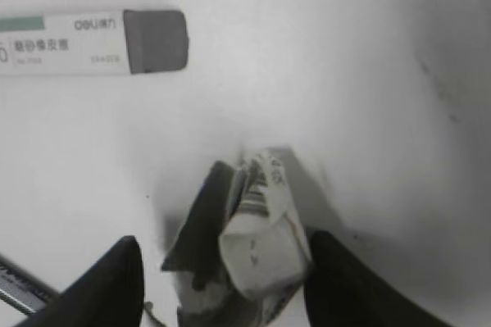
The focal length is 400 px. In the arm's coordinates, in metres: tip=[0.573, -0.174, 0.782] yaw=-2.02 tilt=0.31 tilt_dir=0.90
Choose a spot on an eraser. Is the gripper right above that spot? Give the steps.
Eraser: at (116, 43)
Where the gripper would land: (226, 266)
Error right in the picture ≈ -0.027 m
Error up in the picture ≈ 0.063 m
Picture right, in the arm's axes = (cos(yaw), sin(yaw)) = (cos(-2.02), sin(-2.02)) = (-0.434, -0.901)
Picture up, in the arm's axes = (-sin(yaw), cos(yaw)) = (0.901, -0.434)
Move = error right × picture right + error up × picture up = -0.027 × (-0.434, -0.901) + 0.063 × (0.901, -0.434) = (0.068, -0.003) m
New position = tip + move = (0.573, -0.174) + (0.068, -0.003) = (0.641, -0.177) m
Distance to move = √(0.068² + (-0.003)²) = 0.068 m
Lined up (within 0.02 m)? 0.068 ≥ 0.02, so no
